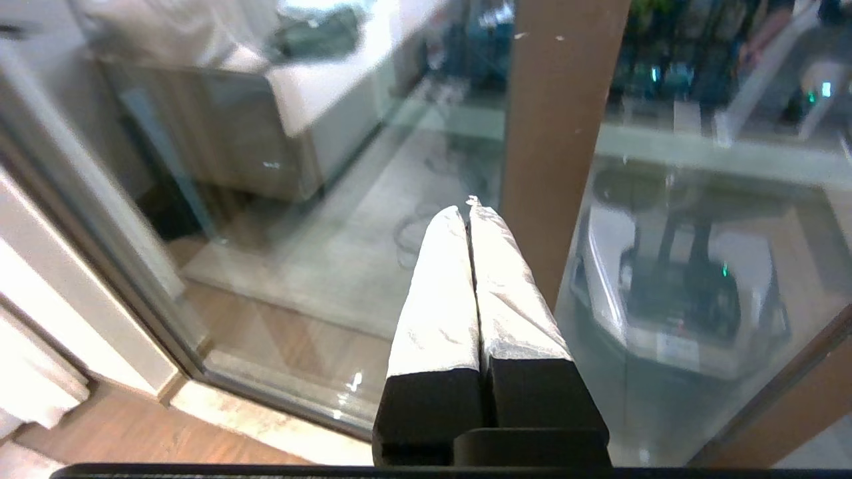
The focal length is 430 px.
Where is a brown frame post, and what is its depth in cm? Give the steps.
Location: (553, 134)
Endpoints: (505, 139), (593, 155)
Apparent span = √((593 - 505)² + (155 - 139)²) = 89 px
Actual span ≈ 7.4 cm
Distance = focal length · actual span / apparent span = 430 · 7.4 / 89 = 35.8 cm
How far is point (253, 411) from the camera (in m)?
1.222
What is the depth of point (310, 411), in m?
1.177
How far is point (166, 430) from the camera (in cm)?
120.8
